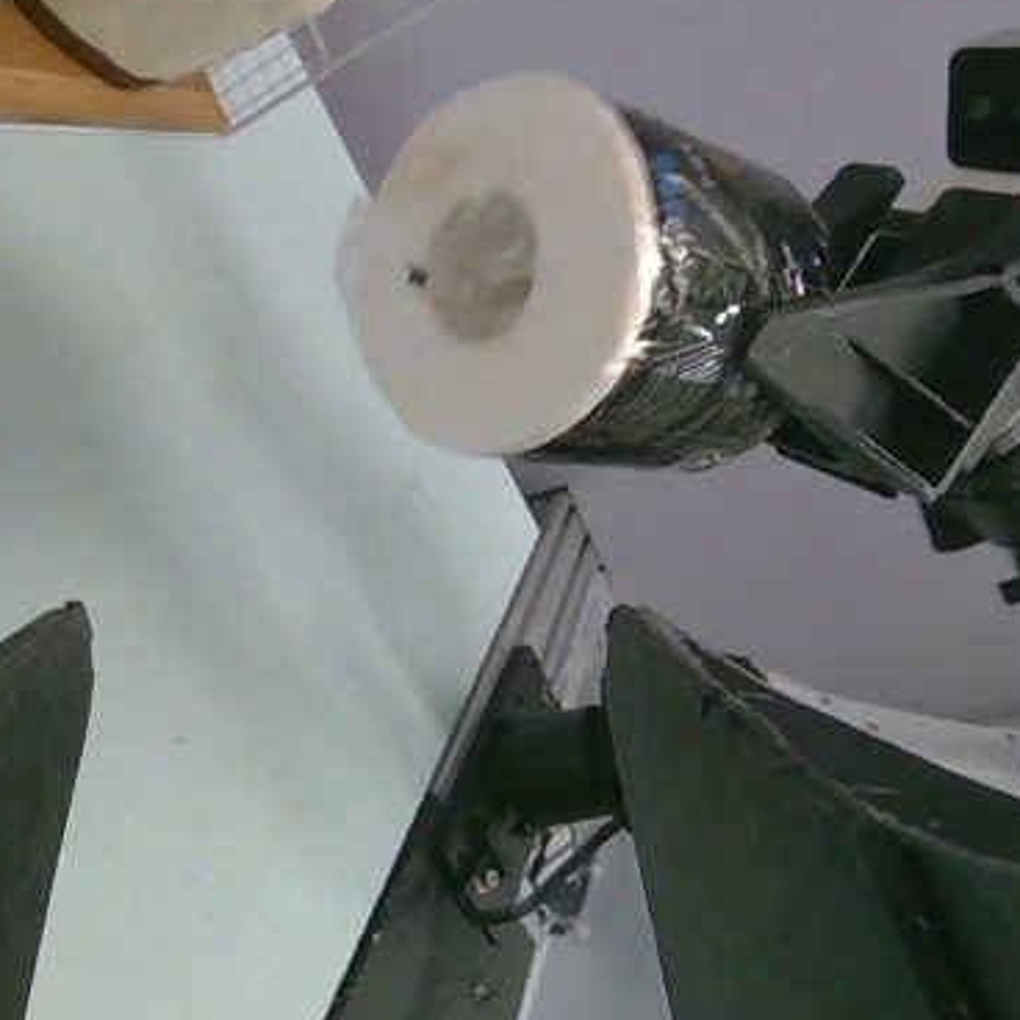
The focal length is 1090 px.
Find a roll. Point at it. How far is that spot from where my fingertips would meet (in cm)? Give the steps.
Where the fingertips would meet: pixel (342, 627), depth ≈ 14.9 cm
Roll: pixel (558, 261), depth ≈ 26.3 cm
Forward = object depth - fingertip depth = 26.3 - 14.9 = 11.4 cm
Right of the fingertips ≈ 5.1 cm
Down from the fingertips ≈ -7.5 cm
Total distance = √(forward² + right² + down²) = √(11.4² + 5.1² + (-7.5)²) = 14.6 cm
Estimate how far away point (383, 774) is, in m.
0.544
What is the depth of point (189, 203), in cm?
55.8
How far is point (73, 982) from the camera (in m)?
0.352
